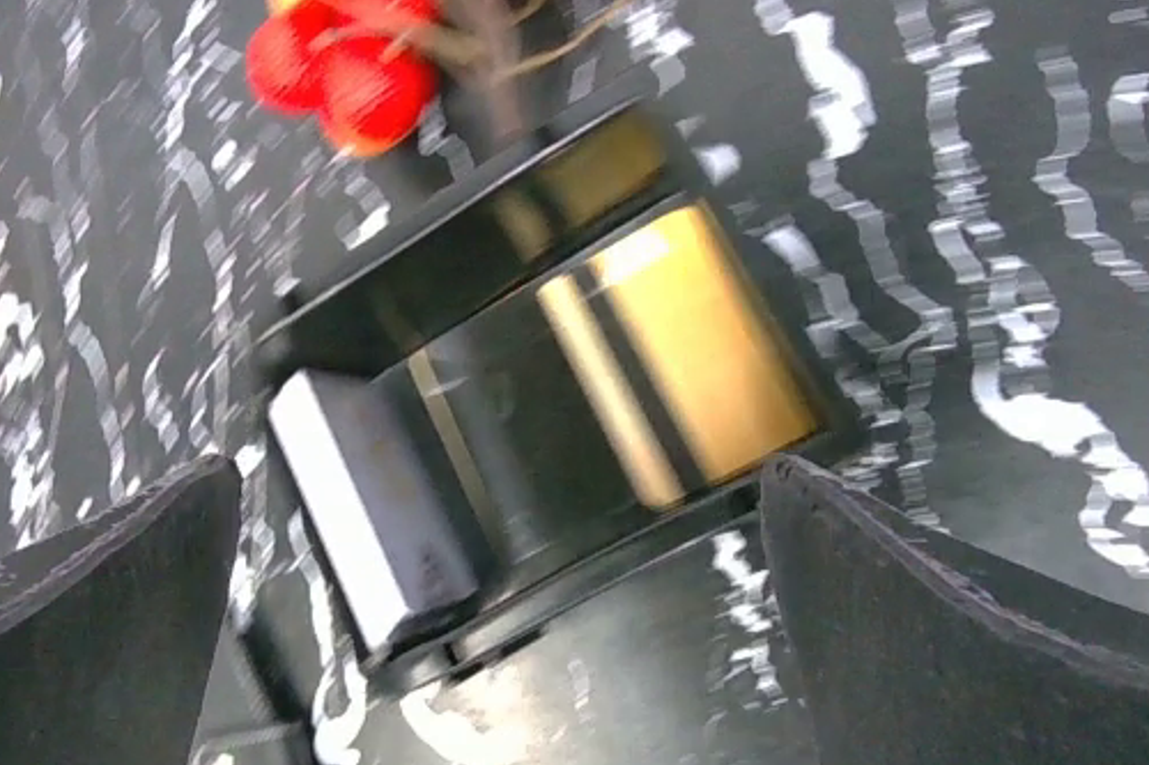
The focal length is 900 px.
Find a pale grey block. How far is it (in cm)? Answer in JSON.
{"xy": [371, 508], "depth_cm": 27.8}
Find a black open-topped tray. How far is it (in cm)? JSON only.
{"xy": [458, 302], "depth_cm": 31.0}
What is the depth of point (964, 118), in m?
0.283
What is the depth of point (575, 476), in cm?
30.9
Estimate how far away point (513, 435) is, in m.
0.319
